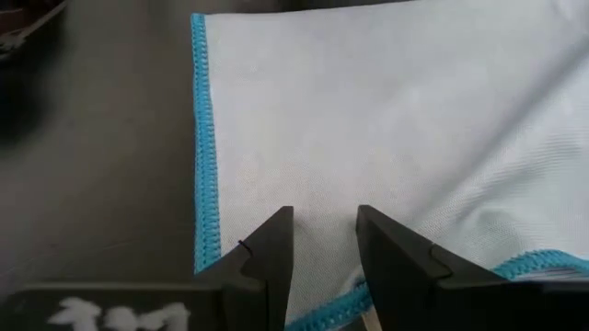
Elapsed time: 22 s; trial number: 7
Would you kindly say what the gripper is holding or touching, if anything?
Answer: The gripper's fingers are at the blue-edged white cloth, but it isn't clear whether they are touching it.
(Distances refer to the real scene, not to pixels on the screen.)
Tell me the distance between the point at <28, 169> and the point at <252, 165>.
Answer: Approximately 91 mm.
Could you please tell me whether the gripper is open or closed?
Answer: The gripper is open, with a gap between its two fingers.
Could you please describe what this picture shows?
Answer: A white cloth with blue stitched edging lies on a dark grey surface, with the two black fingers of a gripper at its lower edge.
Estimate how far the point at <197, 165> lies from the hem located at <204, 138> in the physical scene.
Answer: Approximately 13 mm.
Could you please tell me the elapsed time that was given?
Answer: The elapsed time given is 22 s.
